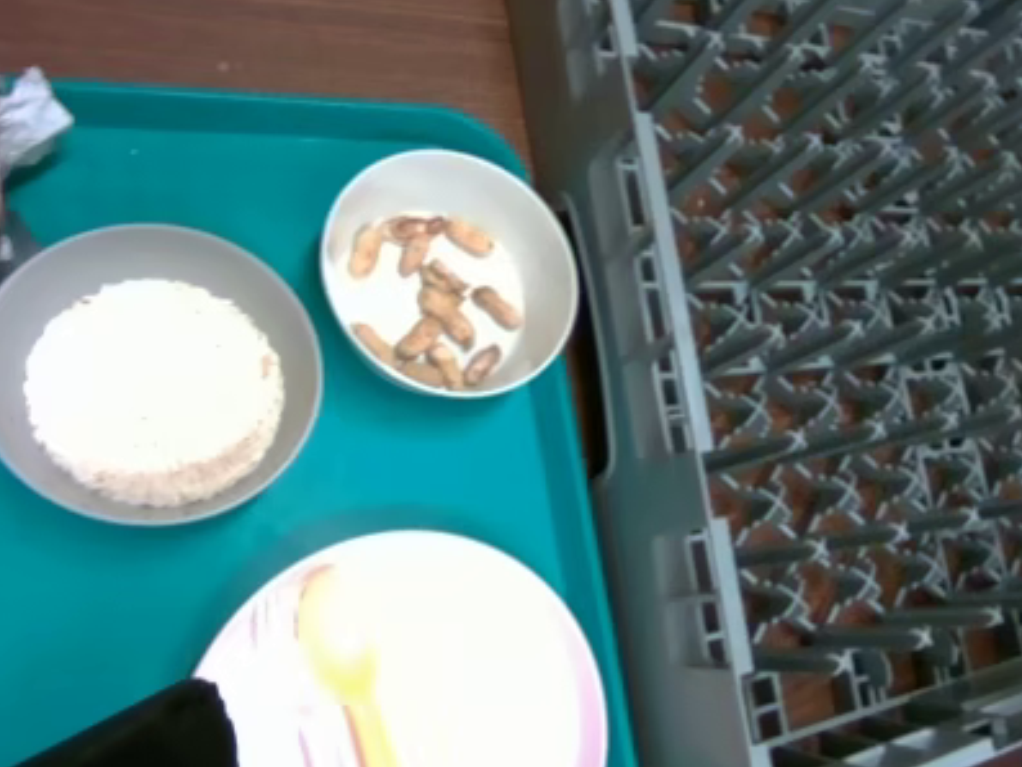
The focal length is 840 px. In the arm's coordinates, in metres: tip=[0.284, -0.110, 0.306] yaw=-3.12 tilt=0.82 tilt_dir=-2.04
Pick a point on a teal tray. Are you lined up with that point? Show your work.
Teal tray: pixel (6, 616)
Spot straight below the gripper: (310, 660)
Gap right in the image: about -0.113 m
Gap up in the image: about 0.016 m
Image right, in the arm's axes = (cos(yaw), sin(yaw)) = (cos(-3.12), sin(-3.12)) = (-1.000, -0.022)
Image up, in the arm's axes = (-sin(yaw), cos(yaw)) = (0.022, -1.000)
Move = gap right * image right + gap up * image up = -0.113 * (-1.000, -0.022) + 0.016 * (0.022, -1.000) = (0.113, -0.014) m
New position = tip + move = (0.284, -0.110) + (0.113, -0.014) = (0.397, -0.124) m
Distance to move = sqrt(0.113^2 + (-0.014)^2) = 0.114 m
Lined up (within 0.02 m)? 0.114 >= 0.02, so no
